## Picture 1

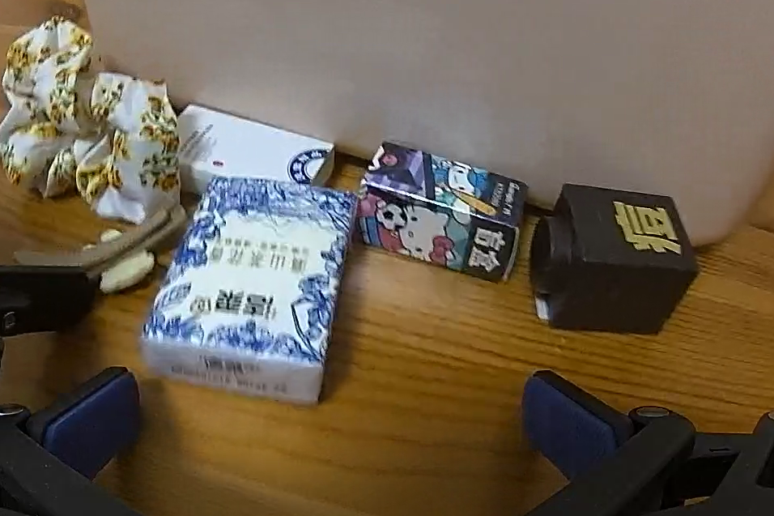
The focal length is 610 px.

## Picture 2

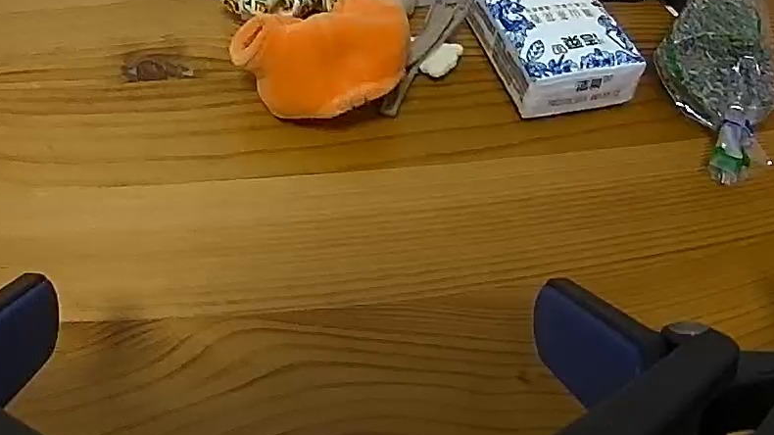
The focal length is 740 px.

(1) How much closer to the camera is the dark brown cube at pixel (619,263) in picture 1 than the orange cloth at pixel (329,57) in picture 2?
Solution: 75 mm
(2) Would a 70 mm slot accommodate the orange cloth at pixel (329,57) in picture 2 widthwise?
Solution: Yes
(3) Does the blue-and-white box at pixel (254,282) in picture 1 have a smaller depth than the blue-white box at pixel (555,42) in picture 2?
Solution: Yes
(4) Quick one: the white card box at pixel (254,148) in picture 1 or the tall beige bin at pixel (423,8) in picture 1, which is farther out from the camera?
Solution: The white card box
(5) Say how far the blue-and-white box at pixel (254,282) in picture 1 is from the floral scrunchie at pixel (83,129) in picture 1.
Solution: 85 mm
